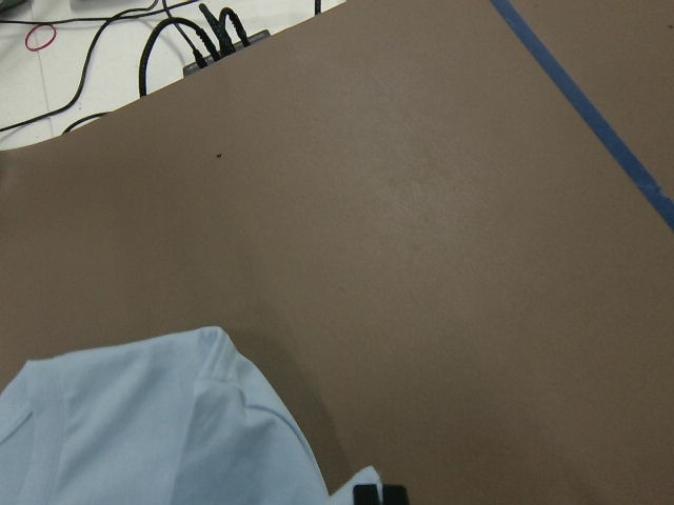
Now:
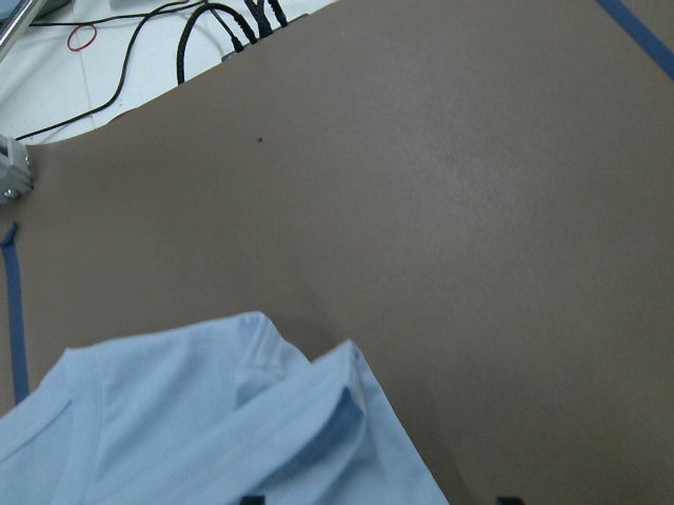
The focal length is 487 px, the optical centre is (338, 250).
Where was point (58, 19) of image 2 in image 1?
[15, 17]
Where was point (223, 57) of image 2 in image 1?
[184, 68]
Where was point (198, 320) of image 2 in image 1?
[158, 332]
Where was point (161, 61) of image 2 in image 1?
[122, 66]
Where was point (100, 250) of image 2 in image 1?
[61, 264]
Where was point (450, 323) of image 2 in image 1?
[390, 335]
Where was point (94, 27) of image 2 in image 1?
[53, 28]
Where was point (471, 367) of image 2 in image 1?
[407, 376]
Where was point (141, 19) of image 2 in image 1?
[103, 23]
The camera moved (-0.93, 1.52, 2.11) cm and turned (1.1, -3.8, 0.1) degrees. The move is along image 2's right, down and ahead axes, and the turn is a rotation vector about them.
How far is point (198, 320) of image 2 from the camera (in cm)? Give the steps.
Same point in image 1: (158, 332)
Lens distortion: small
With the camera's turn undone = (158, 332) rotated by (-1.1, 3.8, -0.1) degrees = (193, 340)
Disparity in y = 340 − 320 = 20 px
Pixels from centre = 340 − 250 = 90 px
Depth = (focal length × move down − pixels from centre × move ahead) / disparity = (487 × 1.52 − 90 × 2.11) / 20 = (740.24 − 189.9) / 20 = 550.34 / 20 = 27.5 cm
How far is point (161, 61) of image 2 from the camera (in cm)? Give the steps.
Same point in image 1: (122, 66)
Lens distortion: small
With the camera's turn undone = (122, 66) rotated by (-1.1, 3.8, -0.1) degrees = (161, 82)
Disparity in y = 82 − 61 = 21 px
Pixels from centre = 82 − 250 = -168 px
Depth = (focal length × move down − pixels from centre × move ahead) / disparity = (487 × 1.52 − (-168) × 2.11) / 21 = (740.24 − (-354.48)) / 21 = 1094.72 / 21 = 52.1 cm
